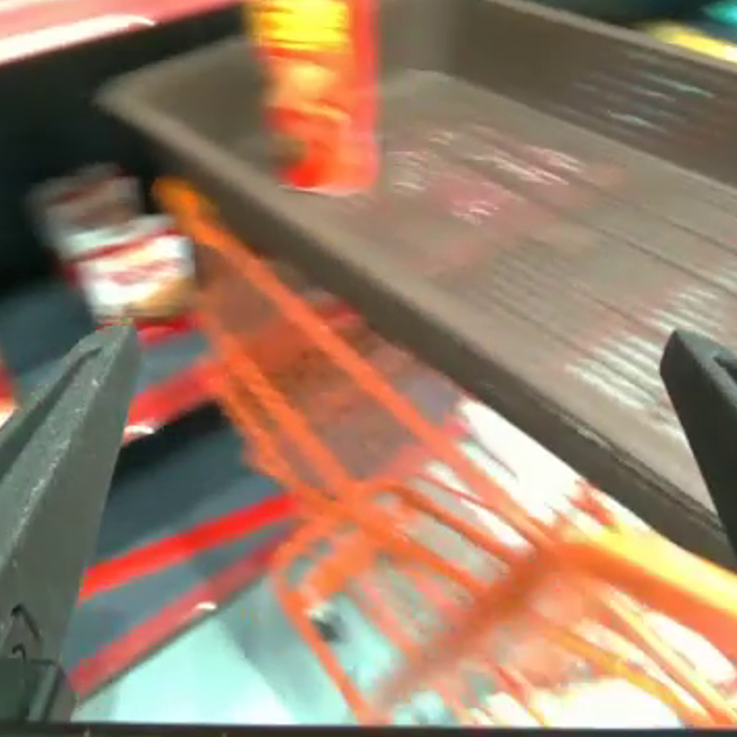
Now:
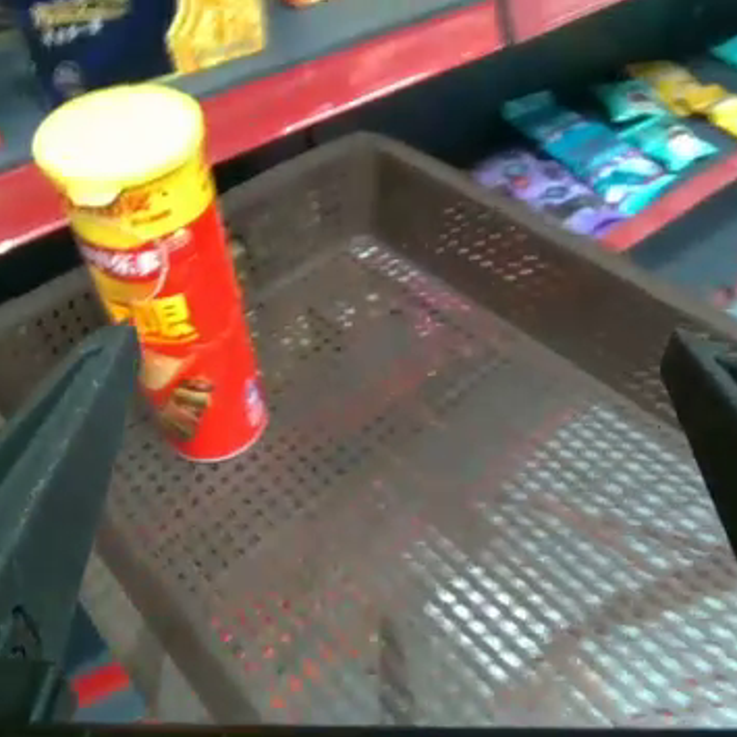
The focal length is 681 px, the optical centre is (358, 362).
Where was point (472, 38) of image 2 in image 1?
out of view
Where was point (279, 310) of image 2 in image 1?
hidden
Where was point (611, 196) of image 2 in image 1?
hidden
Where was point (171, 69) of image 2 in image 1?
out of view
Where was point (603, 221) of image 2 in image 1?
hidden
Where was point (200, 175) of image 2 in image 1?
out of view
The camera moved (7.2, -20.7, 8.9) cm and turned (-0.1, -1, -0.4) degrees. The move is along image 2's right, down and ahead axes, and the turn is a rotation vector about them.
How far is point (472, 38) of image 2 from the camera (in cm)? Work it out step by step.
Match in image 1: out of view, so can't triangulate
Depth by eye ≈ 53.4 cm
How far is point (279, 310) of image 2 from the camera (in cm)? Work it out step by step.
Match in image 1: hidden, so can't triangulate
Depth by eye ≈ 52.7 cm
